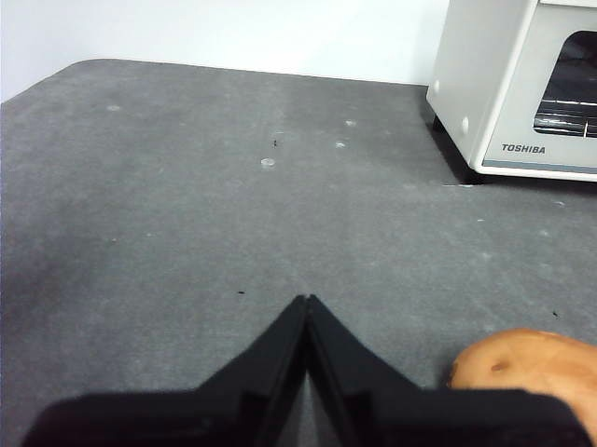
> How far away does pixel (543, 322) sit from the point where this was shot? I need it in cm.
29.0 cm.
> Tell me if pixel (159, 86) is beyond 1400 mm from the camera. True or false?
False.
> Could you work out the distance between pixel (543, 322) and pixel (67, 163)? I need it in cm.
43.5 cm.
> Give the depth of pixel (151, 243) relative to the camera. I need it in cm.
32.8 cm.
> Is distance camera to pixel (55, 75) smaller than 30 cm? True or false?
False.
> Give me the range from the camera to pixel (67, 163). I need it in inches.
16.5 in.
